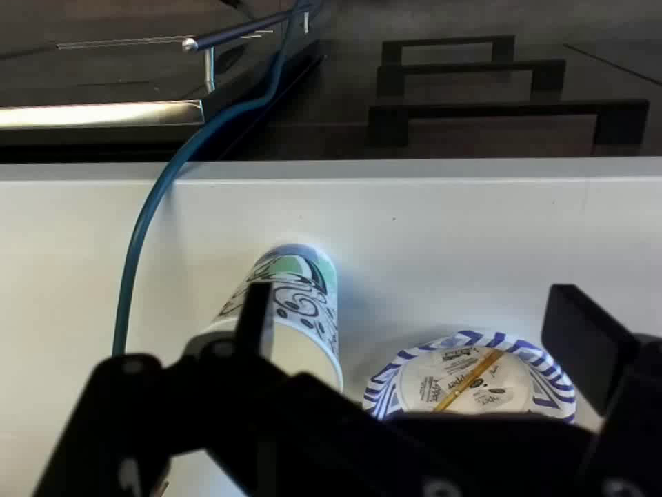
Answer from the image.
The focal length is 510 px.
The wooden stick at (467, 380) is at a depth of 40 centimeters.
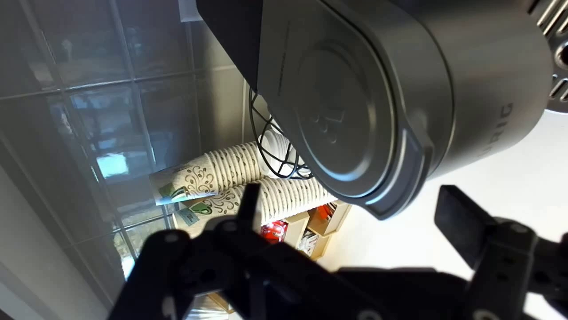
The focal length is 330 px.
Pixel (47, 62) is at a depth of 48 centimeters.
